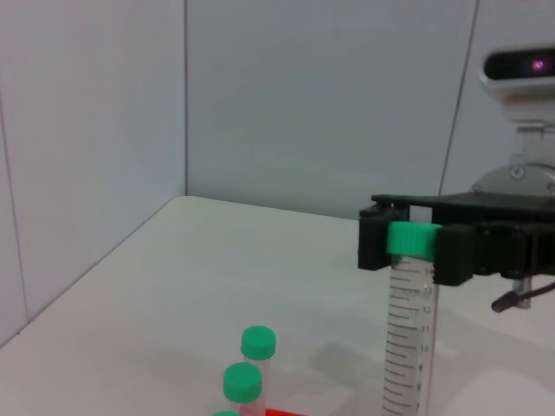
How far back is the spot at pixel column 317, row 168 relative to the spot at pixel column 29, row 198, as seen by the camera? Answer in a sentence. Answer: Relative to the spot at pixel column 29, row 198, the spot at pixel column 317, row 168 is further back by 315 millimeters.
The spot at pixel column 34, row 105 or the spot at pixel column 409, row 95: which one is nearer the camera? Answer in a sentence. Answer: Of the spot at pixel column 34, row 105 and the spot at pixel column 409, row 95, nearest the camera position is the spot at pixel column 34, row 105.
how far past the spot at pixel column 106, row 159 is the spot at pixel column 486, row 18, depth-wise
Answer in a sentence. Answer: The spot at pixel column 486, row 18 sits deeper in the scene than the spot at pixel column 106, row 159, by 95 millimeters.
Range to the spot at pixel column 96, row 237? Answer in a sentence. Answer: From the lens, the spot at pixel column 96, row 237 is about 591 millimeters away.
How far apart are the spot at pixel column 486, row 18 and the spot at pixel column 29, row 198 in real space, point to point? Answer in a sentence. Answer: The direct distance between the spot at pixel column 486, row 18 and the spot at pixel column 29, row 198 works out to 578 millimeters.
